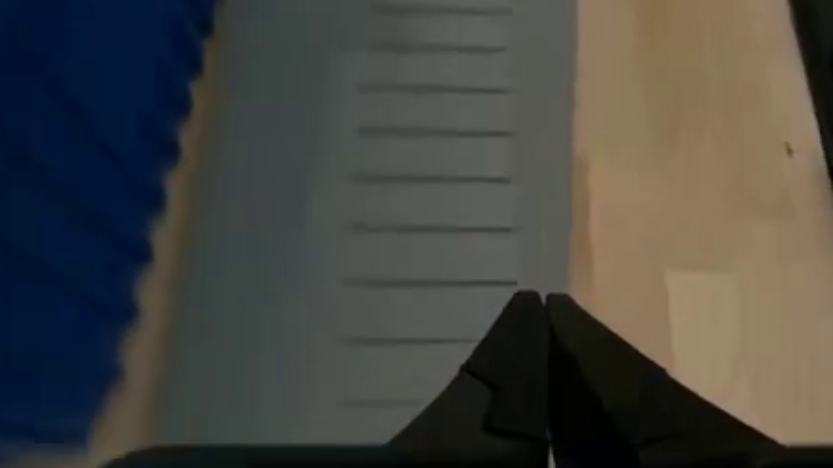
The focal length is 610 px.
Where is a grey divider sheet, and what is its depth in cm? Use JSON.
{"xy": [384, 208], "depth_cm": 35.6}
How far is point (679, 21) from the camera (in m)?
0.432
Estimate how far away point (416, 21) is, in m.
0.412
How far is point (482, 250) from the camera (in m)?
0.351
